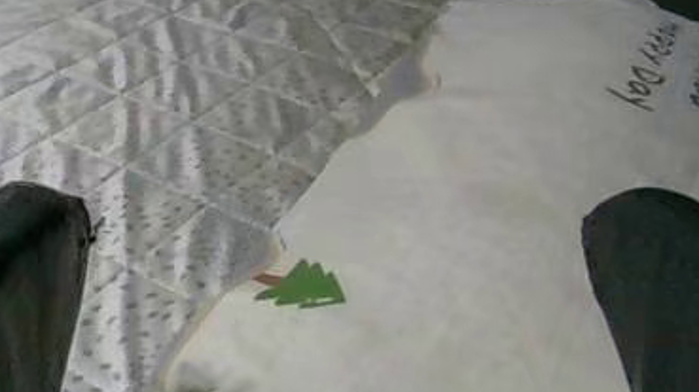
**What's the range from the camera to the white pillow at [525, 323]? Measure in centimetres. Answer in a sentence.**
In this image, the depth of the white pillow at [525, 323] is roughly 37.5cm.

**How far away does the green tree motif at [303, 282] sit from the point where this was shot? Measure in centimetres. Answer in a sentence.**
Along the camera's viewing axis, the green tree motif at [303, 282] is 41.5cm out.

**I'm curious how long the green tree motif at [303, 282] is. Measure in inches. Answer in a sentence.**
The longest measurement of the green tree motif at [303, 282] is around 1.9in.

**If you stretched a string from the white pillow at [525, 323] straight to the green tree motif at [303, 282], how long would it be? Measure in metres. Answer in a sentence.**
Between the white pillow at [525, 323] and the green tree motif at [303, 282], the distance is 0.115m.

